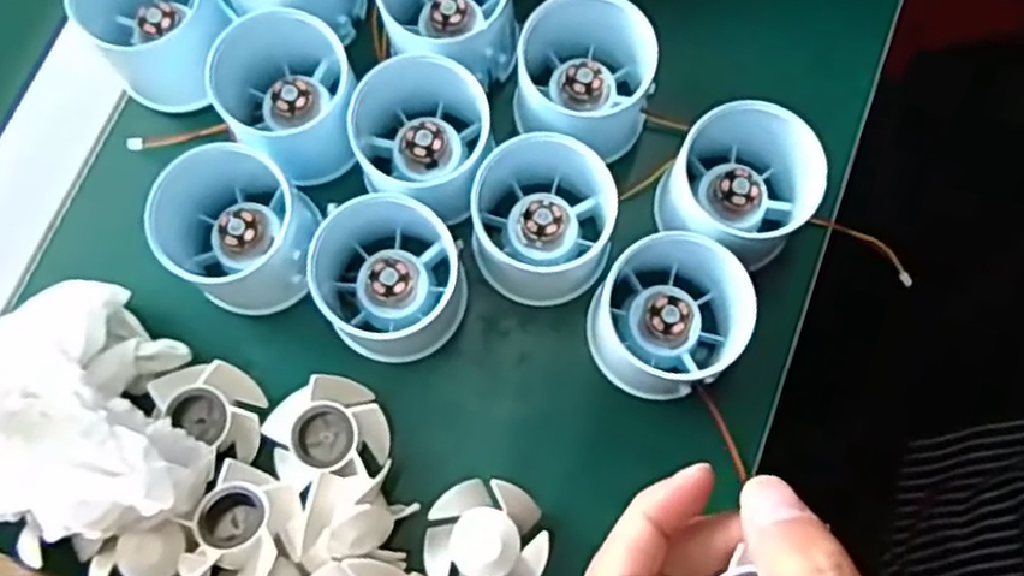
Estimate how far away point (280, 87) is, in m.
0.32
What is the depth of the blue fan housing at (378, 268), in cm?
33.2
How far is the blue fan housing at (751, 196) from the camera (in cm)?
32.8
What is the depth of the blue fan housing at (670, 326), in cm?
32.1
